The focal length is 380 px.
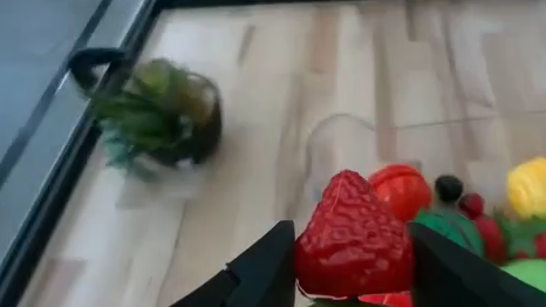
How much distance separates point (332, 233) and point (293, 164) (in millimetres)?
301

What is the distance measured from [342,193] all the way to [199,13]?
0.54 metres

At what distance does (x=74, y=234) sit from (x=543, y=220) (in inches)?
16.62

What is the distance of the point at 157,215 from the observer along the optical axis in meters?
0.38

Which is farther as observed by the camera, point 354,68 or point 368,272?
point 354,68

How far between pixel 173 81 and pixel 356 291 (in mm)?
335

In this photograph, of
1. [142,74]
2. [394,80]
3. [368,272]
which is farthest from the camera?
[394,80]

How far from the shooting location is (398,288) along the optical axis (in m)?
0.09

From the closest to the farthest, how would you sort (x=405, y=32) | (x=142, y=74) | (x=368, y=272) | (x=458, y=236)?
(x=368, y=272)
(x=458, y=236)
(x=142, y=74)
(x=405, y=32)

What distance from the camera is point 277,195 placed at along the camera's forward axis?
37.3 centimetres

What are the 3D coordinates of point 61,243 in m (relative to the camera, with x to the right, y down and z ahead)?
(-0.203, 0.087, 0.385)

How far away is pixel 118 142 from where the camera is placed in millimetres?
342

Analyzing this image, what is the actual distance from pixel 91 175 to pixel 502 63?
0.48 m

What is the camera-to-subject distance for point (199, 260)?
0.35m

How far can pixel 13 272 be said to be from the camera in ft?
1.18

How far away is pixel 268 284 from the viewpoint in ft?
0.22

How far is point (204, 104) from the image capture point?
38.0cm

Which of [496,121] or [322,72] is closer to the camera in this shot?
[496,121]

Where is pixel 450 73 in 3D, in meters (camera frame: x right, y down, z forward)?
(0.207, -0.094, 0.426)

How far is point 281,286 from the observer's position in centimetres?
7.8

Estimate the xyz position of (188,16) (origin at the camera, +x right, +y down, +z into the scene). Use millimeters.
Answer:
(-121, -198, 576)

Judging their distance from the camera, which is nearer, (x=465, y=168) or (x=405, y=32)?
(x=465, y=168)

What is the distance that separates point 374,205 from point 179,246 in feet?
0.97
